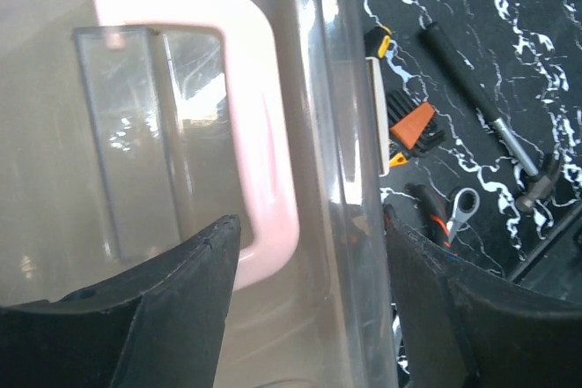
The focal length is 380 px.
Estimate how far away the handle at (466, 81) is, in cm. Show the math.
Physical size ≈ 12.9 cm
Opposite edges: (426, 27), (495, 120)
Size in pixels = sqrt((495 - 426)^2 + (120 - 27)^2) = 116 px
Distance from the camera = focal length * physical size / size in pixels = 380 * 12.9 / 116 = 42.3 cm
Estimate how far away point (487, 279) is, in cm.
8.7
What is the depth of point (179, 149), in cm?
13.8
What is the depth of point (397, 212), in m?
0.408
